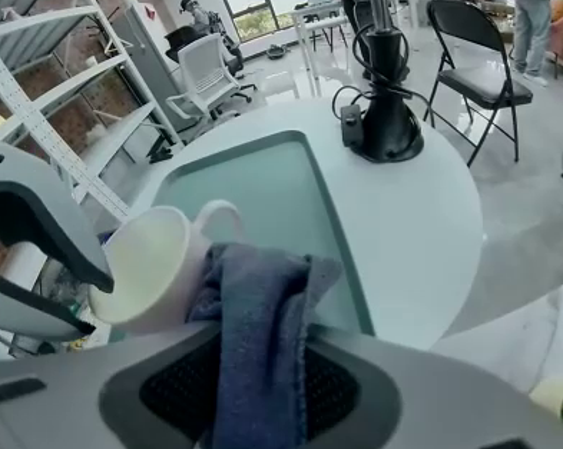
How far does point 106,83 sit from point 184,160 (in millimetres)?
2246

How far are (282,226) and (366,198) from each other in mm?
89

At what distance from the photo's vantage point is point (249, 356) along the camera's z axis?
76mm

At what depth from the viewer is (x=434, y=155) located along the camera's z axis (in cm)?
22.9

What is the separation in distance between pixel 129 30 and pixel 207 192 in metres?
2.426

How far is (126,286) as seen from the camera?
4.42 inches

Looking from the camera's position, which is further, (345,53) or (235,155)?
(345,53)

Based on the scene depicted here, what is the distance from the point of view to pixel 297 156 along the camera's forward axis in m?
0.286

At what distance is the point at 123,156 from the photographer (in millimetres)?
1666

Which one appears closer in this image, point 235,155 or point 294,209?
point 294,209

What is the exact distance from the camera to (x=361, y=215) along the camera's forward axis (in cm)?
20.6

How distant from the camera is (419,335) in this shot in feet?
0.435

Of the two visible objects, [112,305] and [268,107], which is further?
[268,107]

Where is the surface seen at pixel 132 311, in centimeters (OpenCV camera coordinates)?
(-7.9, 4.8, 9.6)

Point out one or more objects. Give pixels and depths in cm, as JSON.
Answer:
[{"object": "handle", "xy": [217, 226], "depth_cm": 24.0}, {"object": "cloth", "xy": [264, 293], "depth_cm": 8.6}]

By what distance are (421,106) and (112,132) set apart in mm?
2303

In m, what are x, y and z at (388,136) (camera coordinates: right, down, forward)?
(0.125, -0.098, 0.229)

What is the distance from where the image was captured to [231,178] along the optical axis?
0.971 ft
